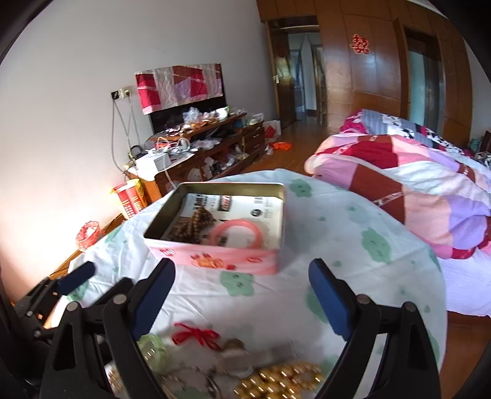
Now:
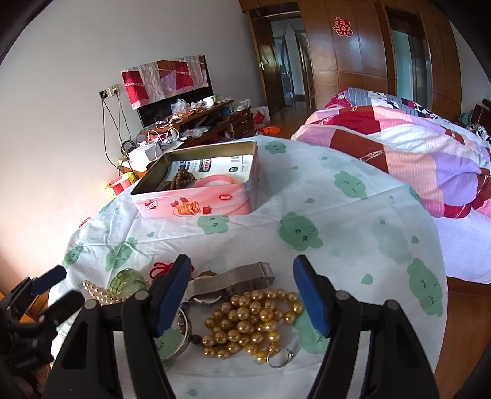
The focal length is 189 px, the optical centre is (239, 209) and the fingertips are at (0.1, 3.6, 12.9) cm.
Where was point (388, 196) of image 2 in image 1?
[410, 261]
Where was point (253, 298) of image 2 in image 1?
[284, 375]
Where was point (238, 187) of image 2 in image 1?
[270, 253]
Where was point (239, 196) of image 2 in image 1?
[269, 261]
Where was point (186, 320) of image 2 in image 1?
[215, 387]
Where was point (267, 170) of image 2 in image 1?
[293, 218]
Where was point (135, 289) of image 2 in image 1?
[156, 359]
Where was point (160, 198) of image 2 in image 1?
[179, 248]
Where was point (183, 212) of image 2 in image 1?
[204, 265]
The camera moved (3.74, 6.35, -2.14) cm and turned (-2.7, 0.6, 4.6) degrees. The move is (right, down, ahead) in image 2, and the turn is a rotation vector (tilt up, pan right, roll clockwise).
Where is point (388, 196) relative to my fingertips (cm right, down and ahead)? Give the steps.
In image 1: (410, 261)
Lens distortion: too large to triangulate
Depth ≈ 20.2 cm
Right of the camera ≈ 20.9 cm
Down from the camera ≈ -1.8 cm
Offset = (right, down, depth) − fingertips = (20.9, -1.8, 20.2) − (0.1, 3.6, 12.9) = (20.8, -5.4, 7.3) cm
Between the fingers? no
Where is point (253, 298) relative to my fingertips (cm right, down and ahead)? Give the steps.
In image 1: (284, 375)
Lens distortion: too large to triangulate
Depth ≈ 14.2 cm
Right of the camera ≈ 1.2 cm
Down from the camera ≈ 7.3 cm
Offset = (right, down, depth) − fingertips = (1.2, 7.3, 14.2) − (0.1, 3.6, 12.9) = (1.1, 3.7, 1.3) cm
Between the fingers? no
